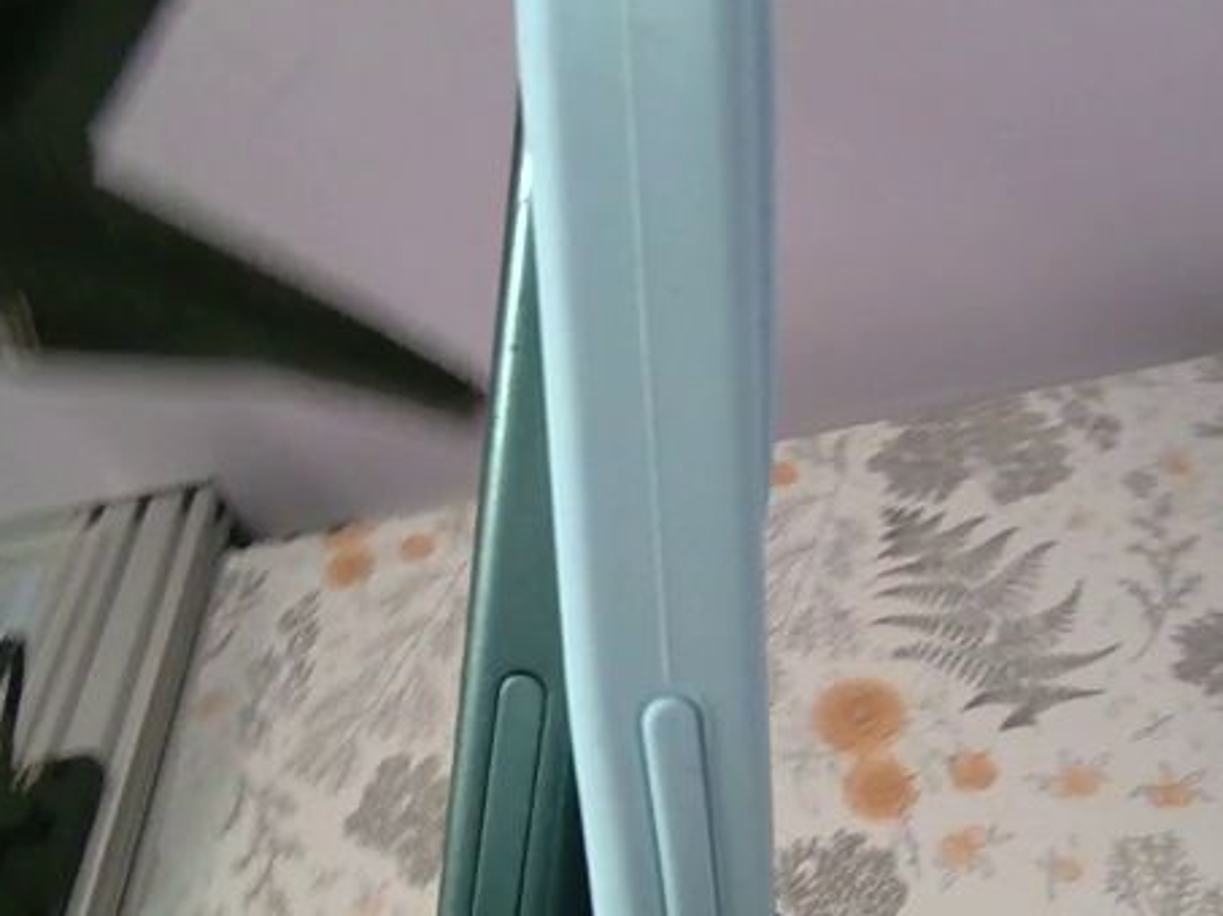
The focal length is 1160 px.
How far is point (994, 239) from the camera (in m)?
0.65
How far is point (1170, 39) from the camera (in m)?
0.58
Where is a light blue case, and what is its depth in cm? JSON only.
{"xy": [643, 12], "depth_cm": 5.6}
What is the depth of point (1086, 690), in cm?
50.6
